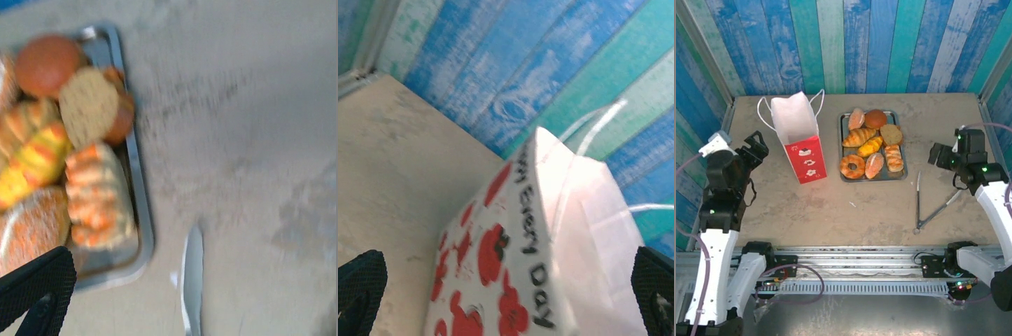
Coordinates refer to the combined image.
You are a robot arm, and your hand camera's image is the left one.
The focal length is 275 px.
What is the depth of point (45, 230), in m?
0.275
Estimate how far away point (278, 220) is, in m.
0.270
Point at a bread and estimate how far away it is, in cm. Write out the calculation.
Position in the image: (54, 154)
Edges: (16, 153), (48, 185)
Size in the image = sqrt((48 - 16)**2 + (185 - 153)**2) = 45 px
Physical size ~ 5.1 cm
Depth = focal length * physical size / size in the image = 275 * 5.1 / 45 = 31.2 cm
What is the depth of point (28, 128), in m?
0.339
